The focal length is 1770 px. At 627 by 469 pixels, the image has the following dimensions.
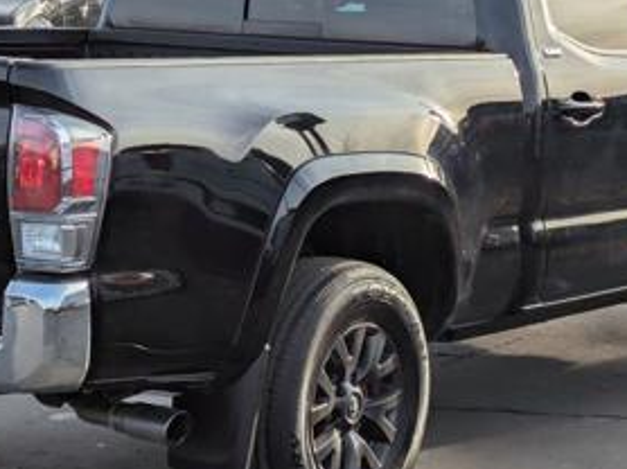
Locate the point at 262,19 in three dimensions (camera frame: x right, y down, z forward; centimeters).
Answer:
(-18, -76, 626)

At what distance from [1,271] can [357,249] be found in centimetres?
146

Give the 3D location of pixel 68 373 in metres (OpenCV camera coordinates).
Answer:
(-0.60, 0.34, 4.29)

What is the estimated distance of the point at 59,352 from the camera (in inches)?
167

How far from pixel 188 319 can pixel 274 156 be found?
1.68ft

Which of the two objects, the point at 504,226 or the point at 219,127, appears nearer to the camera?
the point at 219,127

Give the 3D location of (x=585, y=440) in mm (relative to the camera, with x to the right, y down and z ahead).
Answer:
(986, 750, 6454)

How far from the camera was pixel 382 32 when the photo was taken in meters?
5.98

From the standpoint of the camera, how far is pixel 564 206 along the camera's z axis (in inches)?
234

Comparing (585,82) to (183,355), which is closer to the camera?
(183,355)

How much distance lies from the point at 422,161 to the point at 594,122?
1.02 metres

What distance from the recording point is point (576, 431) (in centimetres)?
658

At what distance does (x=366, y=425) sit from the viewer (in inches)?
210

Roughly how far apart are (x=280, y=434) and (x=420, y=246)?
0.92m

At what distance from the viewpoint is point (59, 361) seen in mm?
4248

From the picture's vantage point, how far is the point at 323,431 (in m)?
5.15

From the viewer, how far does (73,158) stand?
421 cm

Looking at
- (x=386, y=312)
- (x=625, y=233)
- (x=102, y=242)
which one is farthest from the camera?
(x=625, y=233)

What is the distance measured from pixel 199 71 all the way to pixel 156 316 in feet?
2.17

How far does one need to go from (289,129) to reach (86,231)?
0.78m

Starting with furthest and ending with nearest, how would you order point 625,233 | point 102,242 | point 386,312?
point 625,233 > point 386,312 > point 102,242

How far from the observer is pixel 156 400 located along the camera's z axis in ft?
15.9

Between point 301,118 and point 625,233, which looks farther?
point 625,233
